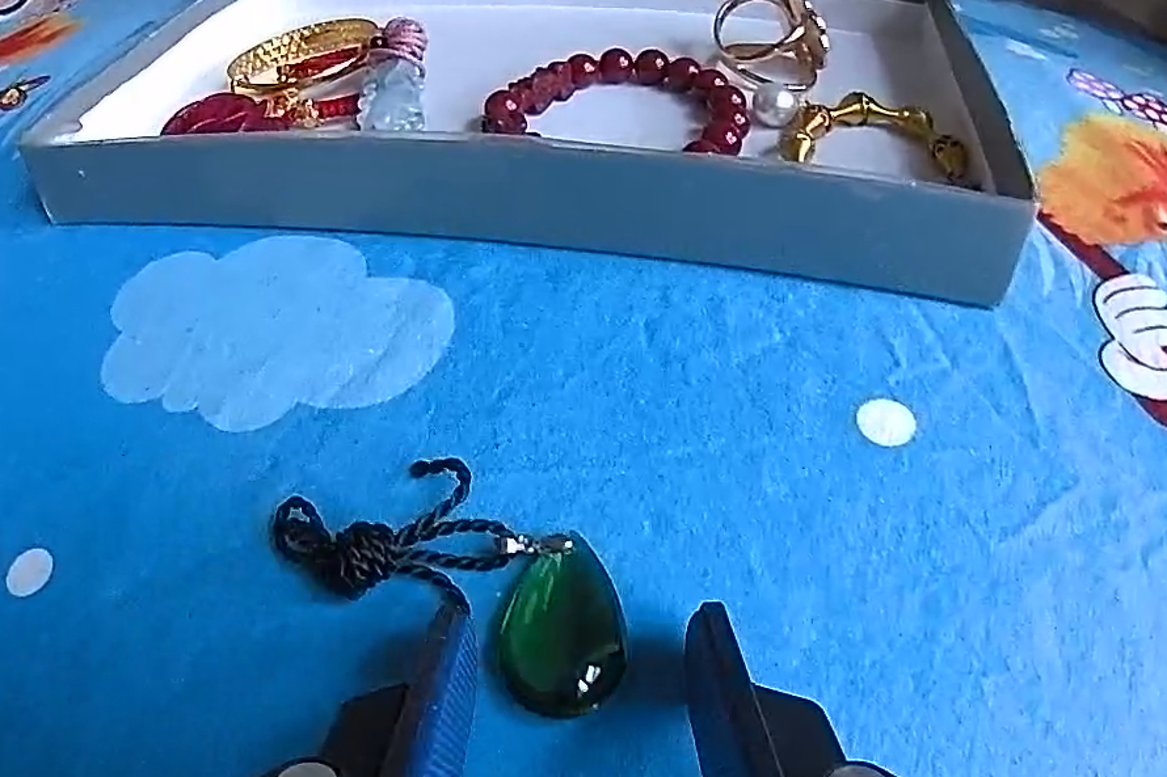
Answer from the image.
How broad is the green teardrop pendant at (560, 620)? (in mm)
21 mm

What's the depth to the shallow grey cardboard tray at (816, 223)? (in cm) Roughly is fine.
17 cm

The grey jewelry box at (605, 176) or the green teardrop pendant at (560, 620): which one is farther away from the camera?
The grey jewelry box

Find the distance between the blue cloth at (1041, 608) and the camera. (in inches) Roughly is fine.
5 in

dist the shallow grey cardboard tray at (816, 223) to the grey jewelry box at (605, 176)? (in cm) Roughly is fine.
5 cm

